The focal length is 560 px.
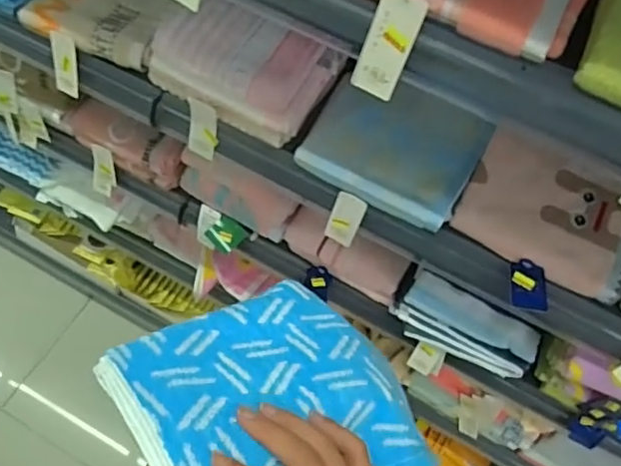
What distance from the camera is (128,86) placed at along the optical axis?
72.2 cm

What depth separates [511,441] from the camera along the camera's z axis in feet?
3.393

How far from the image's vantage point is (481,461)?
4.134ft

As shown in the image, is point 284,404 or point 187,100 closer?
point 284,404

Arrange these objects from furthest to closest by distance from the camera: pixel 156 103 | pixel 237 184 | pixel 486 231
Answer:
pixel 237 184
pixel 156 103
pixel 486 231

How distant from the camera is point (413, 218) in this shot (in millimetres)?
633

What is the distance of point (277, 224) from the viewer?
863 millimetres

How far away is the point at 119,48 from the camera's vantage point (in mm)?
708

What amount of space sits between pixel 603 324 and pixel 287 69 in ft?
1.461

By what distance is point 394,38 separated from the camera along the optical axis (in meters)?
0.448

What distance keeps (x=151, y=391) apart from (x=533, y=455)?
2.992 feet

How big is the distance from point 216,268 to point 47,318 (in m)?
0.876

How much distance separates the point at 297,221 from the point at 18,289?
1.279 m

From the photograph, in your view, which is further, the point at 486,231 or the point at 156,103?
the point at 156,103

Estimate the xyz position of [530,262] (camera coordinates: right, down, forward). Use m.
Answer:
(0.238, 0.035, 0.618)

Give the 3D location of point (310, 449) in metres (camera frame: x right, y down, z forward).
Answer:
(0.000, 0.139, 0.348)

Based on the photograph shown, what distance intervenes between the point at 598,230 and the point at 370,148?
0.269m

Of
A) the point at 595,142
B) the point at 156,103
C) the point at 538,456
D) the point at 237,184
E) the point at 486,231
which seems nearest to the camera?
the point at 595,142

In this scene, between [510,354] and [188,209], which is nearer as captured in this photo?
[510,354]

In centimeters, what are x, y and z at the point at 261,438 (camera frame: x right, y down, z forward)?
(-3.2, 13.2, 34.9)

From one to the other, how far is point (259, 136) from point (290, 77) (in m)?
0.085

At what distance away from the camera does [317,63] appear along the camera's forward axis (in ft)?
2.180

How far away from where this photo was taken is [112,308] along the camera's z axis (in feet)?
5.368
